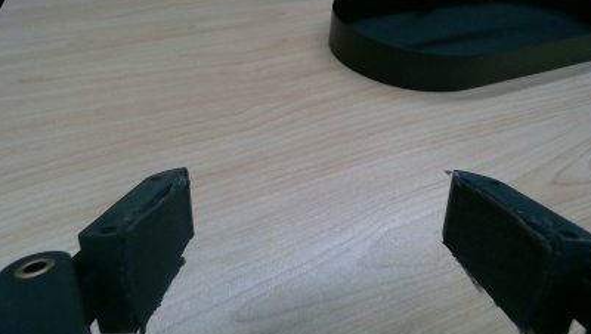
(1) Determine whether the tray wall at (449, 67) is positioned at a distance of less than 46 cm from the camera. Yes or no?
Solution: Yes
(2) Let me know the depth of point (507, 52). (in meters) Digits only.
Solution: 0.237
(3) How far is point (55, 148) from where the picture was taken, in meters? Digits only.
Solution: 0.189
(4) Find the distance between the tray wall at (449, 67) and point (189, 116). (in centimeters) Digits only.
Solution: 18.7
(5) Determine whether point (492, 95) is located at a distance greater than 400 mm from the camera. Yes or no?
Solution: No
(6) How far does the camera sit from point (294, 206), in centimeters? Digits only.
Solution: 16.6
